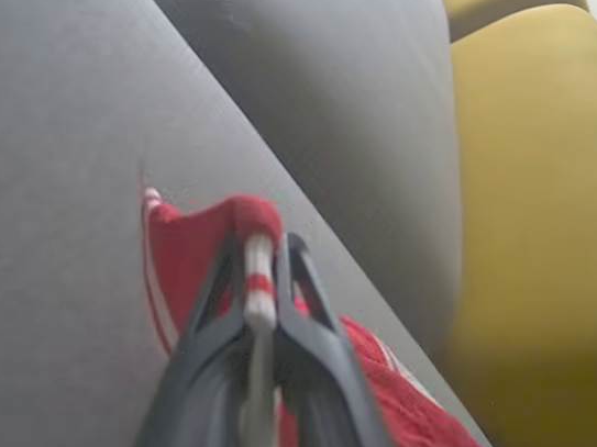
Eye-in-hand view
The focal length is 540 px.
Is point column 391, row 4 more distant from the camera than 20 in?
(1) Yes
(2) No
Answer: (1)
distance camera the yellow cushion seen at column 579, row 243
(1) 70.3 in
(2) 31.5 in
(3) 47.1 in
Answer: (2)
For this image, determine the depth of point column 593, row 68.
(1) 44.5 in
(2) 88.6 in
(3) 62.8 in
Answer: (1)
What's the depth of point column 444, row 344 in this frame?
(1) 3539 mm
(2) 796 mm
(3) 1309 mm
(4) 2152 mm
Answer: (2)
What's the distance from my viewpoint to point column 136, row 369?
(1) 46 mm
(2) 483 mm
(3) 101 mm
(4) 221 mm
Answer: (4)
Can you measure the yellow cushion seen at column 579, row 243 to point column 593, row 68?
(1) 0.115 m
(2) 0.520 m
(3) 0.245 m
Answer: (2)
